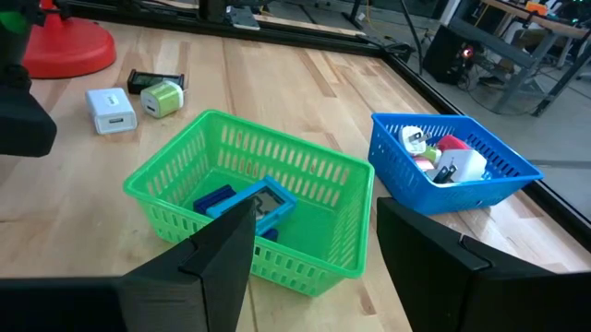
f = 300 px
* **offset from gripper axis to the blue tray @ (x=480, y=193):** Right 17.2 centimeters; down 7.6 centimeters
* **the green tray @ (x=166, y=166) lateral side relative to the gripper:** Left
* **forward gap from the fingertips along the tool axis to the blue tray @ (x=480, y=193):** 17.0 centimeters
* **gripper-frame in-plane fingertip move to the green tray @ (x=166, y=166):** Left 10.5 centimeters; down 2.5 centimeters
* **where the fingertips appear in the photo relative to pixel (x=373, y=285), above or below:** Above
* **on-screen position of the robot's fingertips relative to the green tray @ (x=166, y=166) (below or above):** Below
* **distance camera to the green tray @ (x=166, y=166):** 22.2 centimeters
